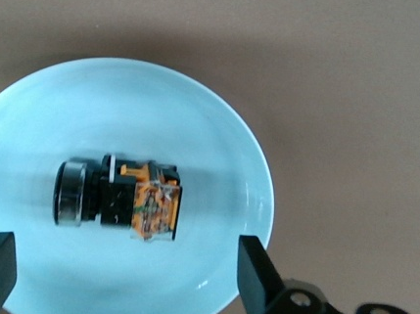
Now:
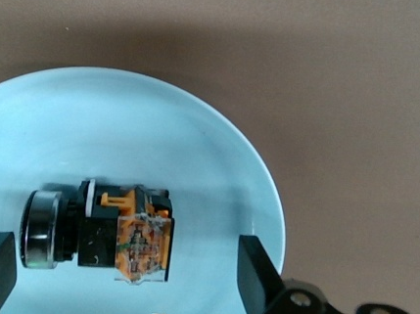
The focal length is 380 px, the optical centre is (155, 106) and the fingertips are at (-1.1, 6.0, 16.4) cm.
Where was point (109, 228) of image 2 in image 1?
[128, 192]
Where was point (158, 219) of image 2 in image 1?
[168, 186]
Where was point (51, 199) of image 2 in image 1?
[79, 169]
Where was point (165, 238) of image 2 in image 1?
[174, 203]
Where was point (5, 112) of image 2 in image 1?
[41, 95]
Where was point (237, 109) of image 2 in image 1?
[239, 99]
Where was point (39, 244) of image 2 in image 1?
[70, 204]
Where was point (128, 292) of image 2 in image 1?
[141, 250]
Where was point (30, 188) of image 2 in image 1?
[60, 160]
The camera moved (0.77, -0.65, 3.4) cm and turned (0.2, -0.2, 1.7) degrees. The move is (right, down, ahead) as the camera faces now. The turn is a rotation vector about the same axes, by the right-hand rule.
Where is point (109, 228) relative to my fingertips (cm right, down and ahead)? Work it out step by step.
In image 1: (128, 192)
Lens distortion: small
Without the rotation = (128, 192) rotated by (-0.2, 0.2, -1.7) degrees = (132, 194)
Disparity in y = 194 - 228 = -34 px
Pixels from centre = 194 - 106 = 88 px
Depth = (focal length * move down - pixels from centre * move ahead) / disparity = (380 * (-0.65) - 88 * 3.4) / (-34) = (-247 - 299.2) / (-34) = -546.2 / (-34) = 16.1 cm
Right of the camera = (x - centre x) * depth / focal length = (109 - 155) * 16.1 / 380 = -1.9 cm
Down from the camera = (y - centre y) * depth / focal length = (228 - 106) * 16.1 / 380 = 5.2 cm
Offset = (right, down, depth) - fingertips = (-1.9, 5.2, 16.1) - (-1.1, 6.0, 16.4) = (-0.8, -0.8, -0.3) cm
Between the fingers? yes
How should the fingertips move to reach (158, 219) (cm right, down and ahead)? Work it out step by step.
In image 1: (168, 186)
Lens distortion: small
Without the rotation = (168, 186) rotated by (-0.2, 0.2, -1.7) degrees = (172, 187)
Disparity in y = 187 - 219 = -32 px
Pixels from centre = 187 - 106 = 81 px
Depth = (focal length * move down - pixels from centre * move ahead) / disparity = (380 * (-0.65) - 81 * 3.4) / (-32) = (-247 - 275.4) / (-32) = -522.4 / (-32) = 16.3 cm
Right of the camera = (x - centre x) * depth / focal length = (158 - 155) * 16.3 / 380 = 0.1 cm
Down from the camera = (y - centre y) * depth / focal length = (219 - 106) * 16.3 / 380 = 4.8 cm
Offset = (right, down, depth) - fingertips = (0.1, 4.8, 16.3) - (-1.1, 6.0, 16.4) = (1.2, -1.2, -0.1) cm
Between the fingers? maybe
